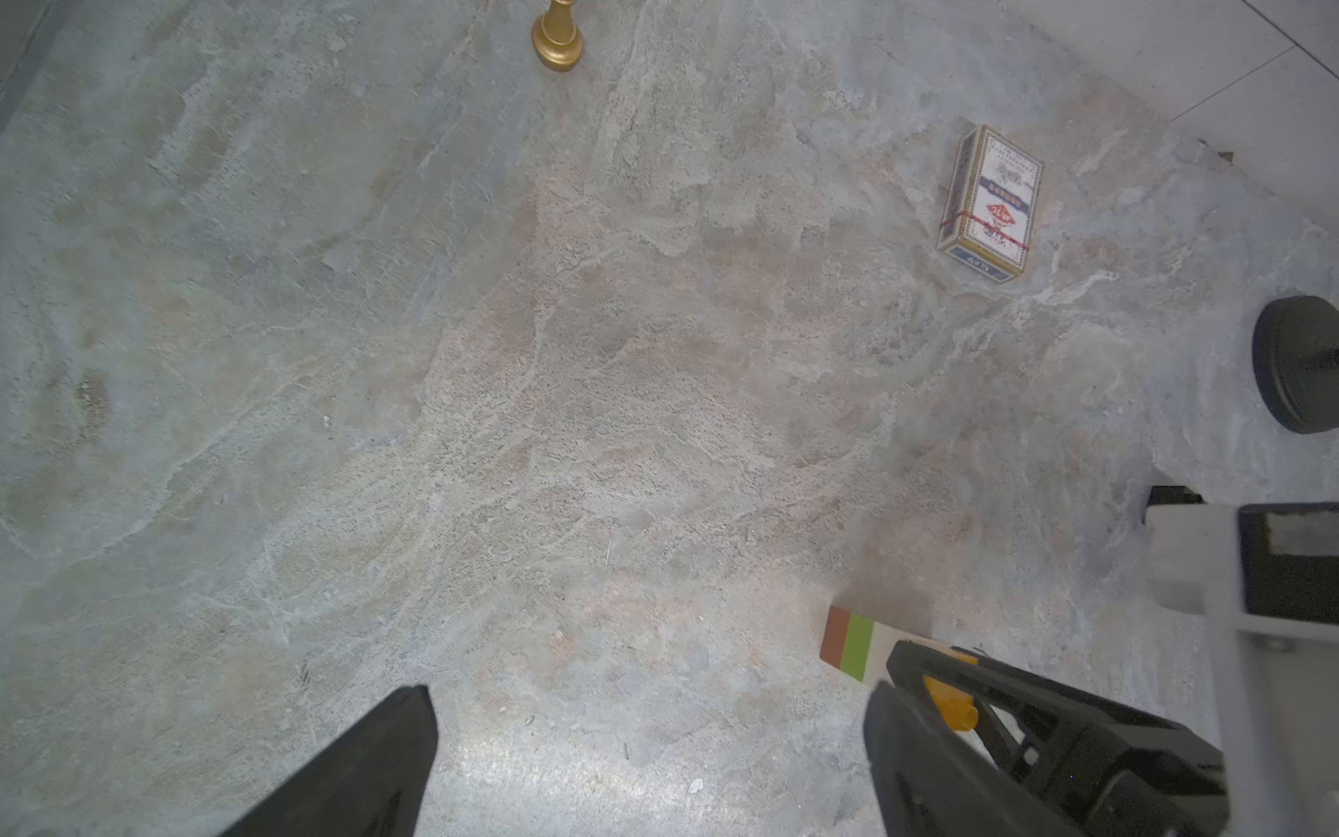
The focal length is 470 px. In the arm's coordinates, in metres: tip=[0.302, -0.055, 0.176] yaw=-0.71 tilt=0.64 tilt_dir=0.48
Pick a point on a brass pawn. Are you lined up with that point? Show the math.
Brass pawn: at (557, 40)
Spot straight below the gripper: (570, 576)
Offset right in the picture ≈ -0.015 m
Offset up in the picture ≈ 0.275 m
Picture right, in the arm's axes = (cos(yaw), sin(yaw)) = (cos(-0.71), sin(-0.71)) = (0.758, -0.652)
Picture up, in the arm's axes = (-sin(yaw), cos(yaw)) = (0.652, 0.758)
Move = offset right × picture right + offset up × picture up = -0.015 × (0.758, -0.652) + 0.275 × (0.652, 0.758) = (0.168, 0.218) m
Target = tip + move = (0.302, -0.055) + (0.168, 0.218) = (0.470, 0.163) m
Distance to move = √(0.168² + 0.218²) = 0.275 m
Lined up (within 0.02 m)? 0.275 ≥ 0.02, so no
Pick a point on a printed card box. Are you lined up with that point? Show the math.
Printed card box: at (990, 204)
Spot straight below the gripper: (570, 576)
Offset right in the picture ≈ 0.276 m
Offset up in the picture ≈ 0.224 m
Picture right, in the arm's axes = (cos(yaw), sin(yaw)) = (cos(-0.71), sin(-0.71)) = (0.758, -0.652)
Picture up, in the arm's axes = (-sin(yaw), cos(yaw)) = (0.652, 0.758)
Move = offset right × picture right + offset up × picture up = 0.276 × (0.758, -0.652) + 0.224 × (0.652, 0.758) = (0.355, -0.010) m
Target = tip + move = (0.302, -0.055) + (0.355, -0.010) = (0.657, -0.065) m
Distance to move = √(0.355² + (-0.010)²) = 0.355 m
Lined up (within 0.02 m)? 0.355 ≥ 0.02, so no
